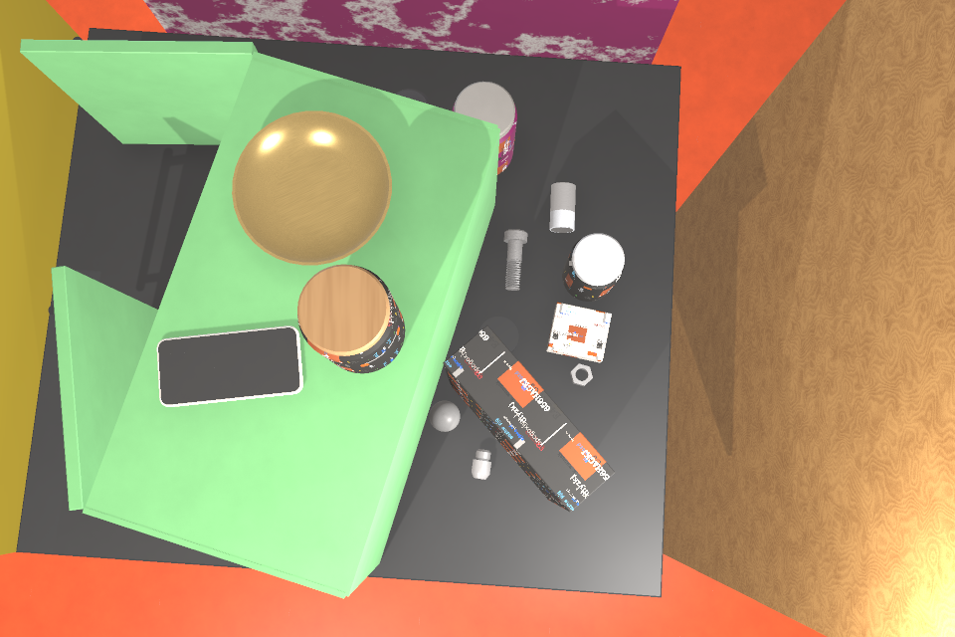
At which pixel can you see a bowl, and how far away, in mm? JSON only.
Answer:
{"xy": [311, 187], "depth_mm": 955}

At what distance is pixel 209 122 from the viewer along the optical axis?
1.184 metres

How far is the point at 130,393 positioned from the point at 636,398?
2.056 ft

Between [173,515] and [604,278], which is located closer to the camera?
[173,515]

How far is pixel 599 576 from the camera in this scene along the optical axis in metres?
1.184

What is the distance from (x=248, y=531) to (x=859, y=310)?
679 mm

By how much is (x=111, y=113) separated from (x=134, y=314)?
253mm

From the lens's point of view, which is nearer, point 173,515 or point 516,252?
point 173,515

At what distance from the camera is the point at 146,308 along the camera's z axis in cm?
118.0

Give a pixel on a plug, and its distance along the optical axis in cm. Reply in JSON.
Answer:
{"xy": [481, 464], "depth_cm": 118.2}

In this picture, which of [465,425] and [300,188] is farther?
[465,425]

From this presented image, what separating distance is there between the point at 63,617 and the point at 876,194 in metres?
1.917

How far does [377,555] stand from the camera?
1.111 meters

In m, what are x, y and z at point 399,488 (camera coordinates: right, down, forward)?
(-0.094, 0.205, 1.124)

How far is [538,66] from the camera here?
4.224 ft

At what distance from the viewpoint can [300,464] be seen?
0.916 meters

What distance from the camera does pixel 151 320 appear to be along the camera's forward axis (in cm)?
119.3

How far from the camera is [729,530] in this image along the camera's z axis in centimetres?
145.0

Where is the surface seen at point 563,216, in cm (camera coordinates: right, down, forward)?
(11.3, -13.4, 122.1)
